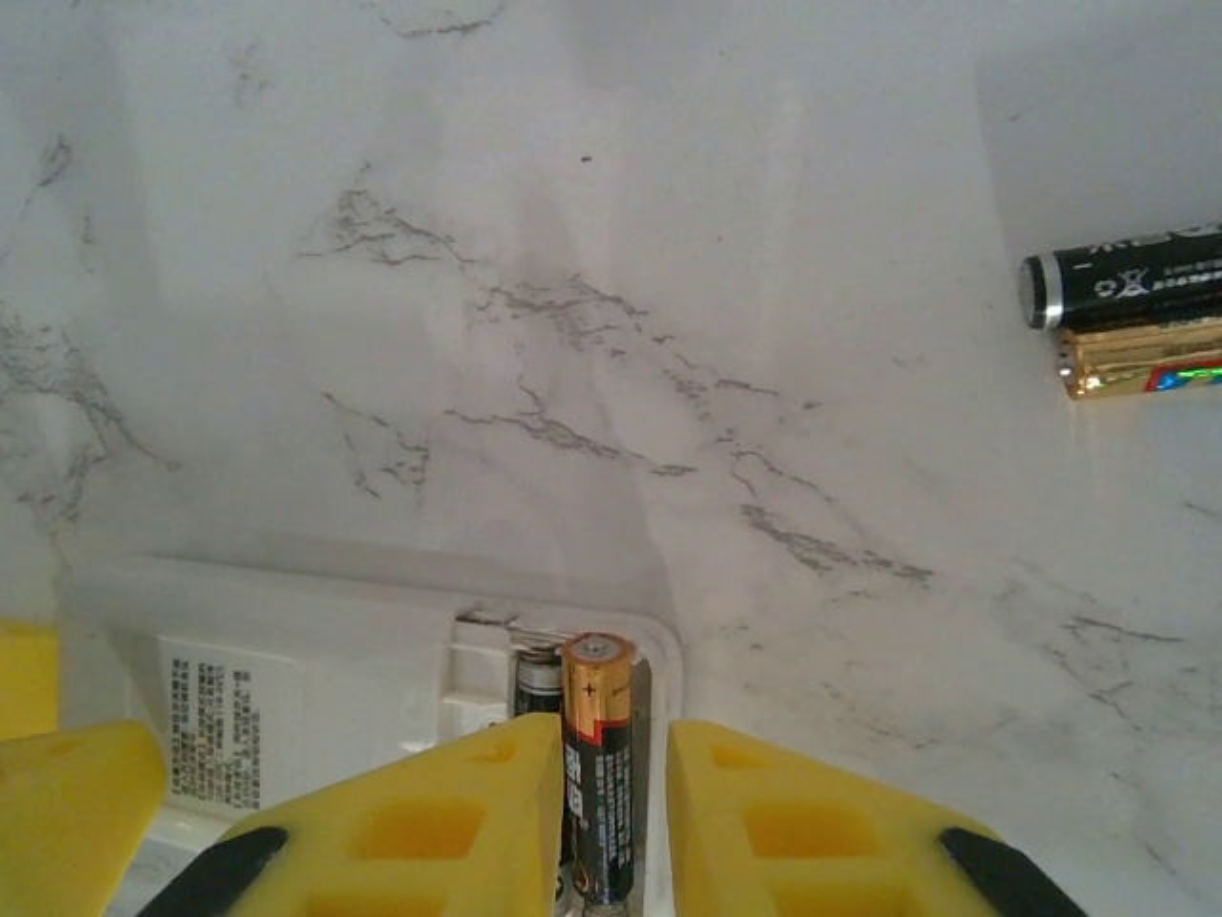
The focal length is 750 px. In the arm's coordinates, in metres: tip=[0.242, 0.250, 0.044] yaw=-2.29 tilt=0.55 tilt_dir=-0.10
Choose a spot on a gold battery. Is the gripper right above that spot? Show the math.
Gold battery: pixel (1173, 354)
Where the gripper would land: (684, 685)
Error right in the image ≈ 0.065 m
Error up in the image ≈ 0.050 m
Image right, in the arm's axes = (cos(yaw), sin(yaw)) = (cos(-2.29), sin(-2.29)) = (-0.659, -0.752)
Image up, in the arm's axes = (-sin(yaw), cos(yaw)) = (0.752, -0.659)
Move = error right × image right + error up × image up = 0.065 × (-0.659, -0.752) + 0.050 × (0.752, -0.659) = (-0.005, -0.082) m
Target = tip + move = (0.242, 0.250) + (-0.005, -0.082) = (0.237, 0.168) m
Distance to move = √((-0.005)² + (-0.082)²) = 0.082 m
Lined up (within 0.02 m)? 0.082 ≥ 0.02, so no
